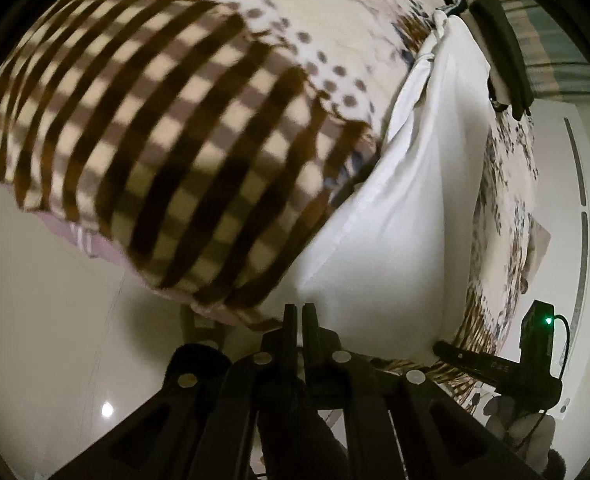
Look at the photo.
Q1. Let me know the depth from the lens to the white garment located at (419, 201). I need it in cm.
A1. 20.1cm

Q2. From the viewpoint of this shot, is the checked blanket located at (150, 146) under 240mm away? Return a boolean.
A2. true

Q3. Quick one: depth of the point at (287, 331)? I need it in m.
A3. 0.095m

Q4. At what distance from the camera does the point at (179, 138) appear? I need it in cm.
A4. 11.3cm

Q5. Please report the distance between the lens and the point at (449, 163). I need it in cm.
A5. 22.7cm

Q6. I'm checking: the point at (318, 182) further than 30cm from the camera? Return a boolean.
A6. false

